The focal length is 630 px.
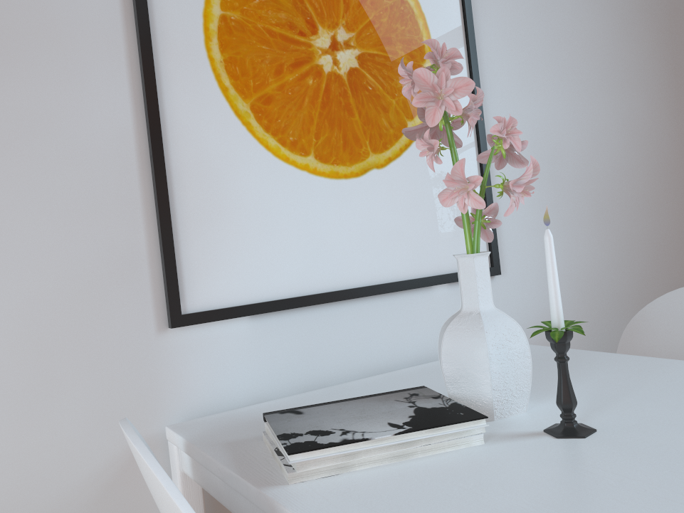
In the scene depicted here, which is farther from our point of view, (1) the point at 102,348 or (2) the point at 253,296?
(2) the point at 253,296

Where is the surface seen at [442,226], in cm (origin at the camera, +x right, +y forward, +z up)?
(23, 143, 7)

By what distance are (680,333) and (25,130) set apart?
1.43 metres

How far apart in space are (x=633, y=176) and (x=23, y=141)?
1.58m

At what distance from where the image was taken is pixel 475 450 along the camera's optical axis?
802mm

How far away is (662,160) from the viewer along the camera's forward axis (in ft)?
6.24

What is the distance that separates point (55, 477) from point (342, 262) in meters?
0.64

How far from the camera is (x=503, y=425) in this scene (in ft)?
2.93

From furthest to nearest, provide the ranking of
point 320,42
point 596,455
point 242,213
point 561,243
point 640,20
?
point 640,20 → point 561,243 → point 320,42 → point 242,213 → point 596,455

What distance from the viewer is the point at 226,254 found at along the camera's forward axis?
1161 mm

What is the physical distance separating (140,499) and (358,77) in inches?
36.1

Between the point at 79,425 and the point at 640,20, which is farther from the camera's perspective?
the point at 640,20

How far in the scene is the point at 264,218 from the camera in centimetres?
120

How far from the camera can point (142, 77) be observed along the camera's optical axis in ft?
3.58

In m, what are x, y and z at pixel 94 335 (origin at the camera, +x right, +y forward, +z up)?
(-0.41, 1.04, -0.13)

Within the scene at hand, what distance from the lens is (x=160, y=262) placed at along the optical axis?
1105mm

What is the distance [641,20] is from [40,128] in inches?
66.7

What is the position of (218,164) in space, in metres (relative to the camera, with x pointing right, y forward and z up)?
(-0.23, 1.16, 0.17)

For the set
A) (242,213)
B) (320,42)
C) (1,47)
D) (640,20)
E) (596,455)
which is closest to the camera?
(596,455)

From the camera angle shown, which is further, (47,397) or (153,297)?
(153,297)

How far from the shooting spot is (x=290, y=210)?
123cm

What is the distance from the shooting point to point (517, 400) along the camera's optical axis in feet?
3.04

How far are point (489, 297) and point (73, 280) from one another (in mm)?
668
